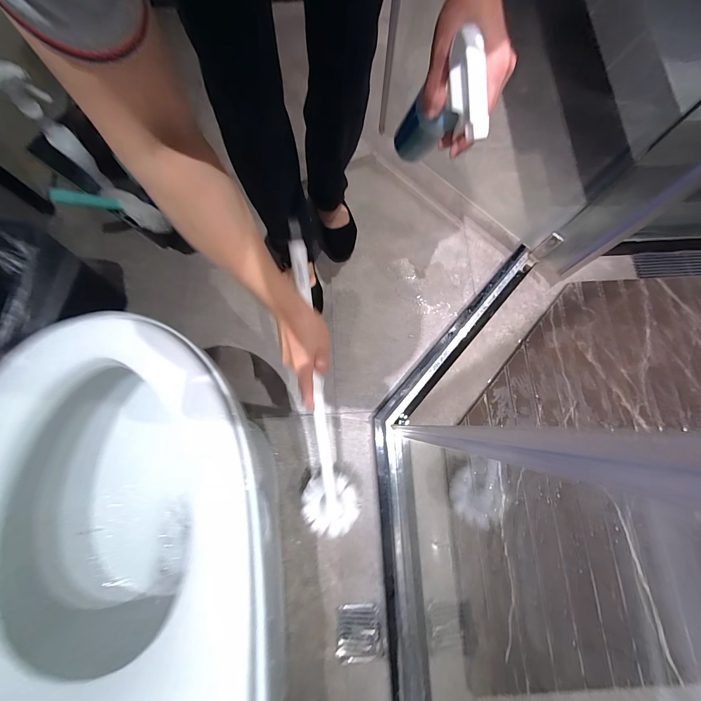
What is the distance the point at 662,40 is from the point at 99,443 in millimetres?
1299

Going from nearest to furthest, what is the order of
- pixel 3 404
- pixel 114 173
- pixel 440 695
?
pixel 3 404, pixel 440 695, pixel 114 173

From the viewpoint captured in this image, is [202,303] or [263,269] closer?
[263,269]

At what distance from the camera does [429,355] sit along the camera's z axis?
2.499ft

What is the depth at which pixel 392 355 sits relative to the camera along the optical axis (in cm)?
77.1

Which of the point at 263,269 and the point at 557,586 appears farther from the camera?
the point at 557,586

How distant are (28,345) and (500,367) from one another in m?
0.83

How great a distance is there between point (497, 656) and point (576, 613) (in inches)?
7.10

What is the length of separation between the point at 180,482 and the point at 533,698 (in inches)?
30.51

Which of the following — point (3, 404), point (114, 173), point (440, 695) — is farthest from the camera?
point (114, 173)

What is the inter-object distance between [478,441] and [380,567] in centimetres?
34.8

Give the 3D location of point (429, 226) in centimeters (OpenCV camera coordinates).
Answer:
(22.2, -34.9, 87.2)

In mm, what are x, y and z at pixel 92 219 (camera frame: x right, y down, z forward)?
(-670, -339, 808)

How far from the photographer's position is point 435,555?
646mm

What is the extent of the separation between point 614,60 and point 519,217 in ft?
1.14

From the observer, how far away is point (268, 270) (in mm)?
349

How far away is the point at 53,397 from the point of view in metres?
0.35

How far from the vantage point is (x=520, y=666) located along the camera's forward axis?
1.981ft

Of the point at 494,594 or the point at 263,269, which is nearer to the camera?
the point at 263,269

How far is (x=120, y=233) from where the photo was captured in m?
0.85

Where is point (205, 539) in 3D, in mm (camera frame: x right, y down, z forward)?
(-153, 198, 327)

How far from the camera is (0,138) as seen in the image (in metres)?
0.92

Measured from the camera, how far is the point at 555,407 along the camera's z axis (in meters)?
0.73
